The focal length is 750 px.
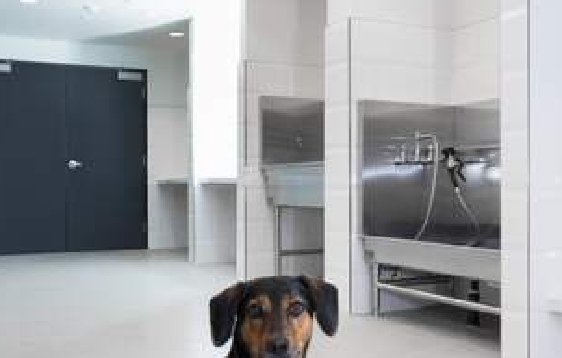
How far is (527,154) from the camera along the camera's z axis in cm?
306

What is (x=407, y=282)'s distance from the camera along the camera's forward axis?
4.45 meters

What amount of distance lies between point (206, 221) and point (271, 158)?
1615mm

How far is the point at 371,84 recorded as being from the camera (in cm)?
439

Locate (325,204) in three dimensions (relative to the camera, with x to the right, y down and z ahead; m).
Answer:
(0.27, 0.16, 4.60)

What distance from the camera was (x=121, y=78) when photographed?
348 inches

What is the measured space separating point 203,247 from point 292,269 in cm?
160

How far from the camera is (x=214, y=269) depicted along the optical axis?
6856mm

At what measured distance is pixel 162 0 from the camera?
6772 mm

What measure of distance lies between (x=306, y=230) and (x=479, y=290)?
7.50ft

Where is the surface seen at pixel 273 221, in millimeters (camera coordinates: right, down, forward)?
(-59, 348, 5997)

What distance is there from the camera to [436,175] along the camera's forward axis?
14.5 ft

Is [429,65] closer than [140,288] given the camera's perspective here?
Yes

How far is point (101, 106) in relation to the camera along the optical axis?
8.73 meters

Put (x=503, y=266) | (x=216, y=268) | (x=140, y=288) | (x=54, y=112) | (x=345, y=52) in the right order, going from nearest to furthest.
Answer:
(x=503, y=266) < (x=345, y=52) < (x=140, y=288) < (x=216, y=268) < (x=54, y=112)

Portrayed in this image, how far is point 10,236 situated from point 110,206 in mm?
1158

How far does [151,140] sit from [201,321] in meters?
5.11

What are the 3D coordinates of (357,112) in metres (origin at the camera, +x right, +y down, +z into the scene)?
(0.44, -0.38, 4.35)

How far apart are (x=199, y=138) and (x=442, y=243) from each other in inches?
162

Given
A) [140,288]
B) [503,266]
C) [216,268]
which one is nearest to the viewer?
[503,266]

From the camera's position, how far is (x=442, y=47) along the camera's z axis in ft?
15.4

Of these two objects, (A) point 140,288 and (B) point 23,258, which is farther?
(B) point 23,258

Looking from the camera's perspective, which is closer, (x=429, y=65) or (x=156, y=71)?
(x=429, y=65)
